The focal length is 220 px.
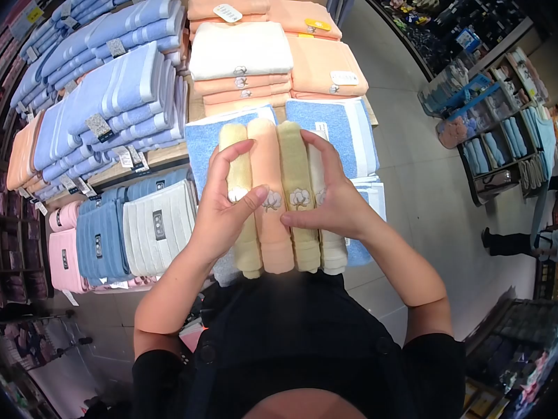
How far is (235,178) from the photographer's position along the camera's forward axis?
0.235m

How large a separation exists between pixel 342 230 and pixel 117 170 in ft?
1.568

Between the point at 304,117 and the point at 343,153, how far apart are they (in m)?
0.106

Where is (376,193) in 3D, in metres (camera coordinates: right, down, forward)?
(0.206, -0.034, 0.422)

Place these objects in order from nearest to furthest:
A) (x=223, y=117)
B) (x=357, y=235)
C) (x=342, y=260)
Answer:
(x=357, y=235), (x=342, y=260), (x=223, y=117)

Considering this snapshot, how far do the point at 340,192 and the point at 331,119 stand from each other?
0.816 ft

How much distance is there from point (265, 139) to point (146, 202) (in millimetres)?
333

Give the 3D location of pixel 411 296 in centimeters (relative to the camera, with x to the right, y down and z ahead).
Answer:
(19.7, 12.9, 25.6)

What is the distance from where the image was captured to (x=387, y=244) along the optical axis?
0.224m

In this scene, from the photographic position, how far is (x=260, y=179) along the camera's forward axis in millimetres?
242

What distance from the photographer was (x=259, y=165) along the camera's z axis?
237mm

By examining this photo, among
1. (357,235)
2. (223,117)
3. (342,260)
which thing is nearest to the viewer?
(357,235)

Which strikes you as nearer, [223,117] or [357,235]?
[357,235]

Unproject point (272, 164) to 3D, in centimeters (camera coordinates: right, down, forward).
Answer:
(-0.8, -5.0, 23.6)

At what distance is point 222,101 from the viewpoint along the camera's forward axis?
38.5 centimetres

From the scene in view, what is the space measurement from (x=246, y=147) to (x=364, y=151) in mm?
297

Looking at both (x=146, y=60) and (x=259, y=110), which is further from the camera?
(x=259, y=110)

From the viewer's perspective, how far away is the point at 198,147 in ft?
1.240

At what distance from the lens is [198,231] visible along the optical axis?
213 mm

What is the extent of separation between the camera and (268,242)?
0.798ft

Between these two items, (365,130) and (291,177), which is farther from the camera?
(365,130)

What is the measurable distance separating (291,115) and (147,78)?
0.915 feet

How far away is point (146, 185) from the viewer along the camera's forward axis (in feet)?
1.466
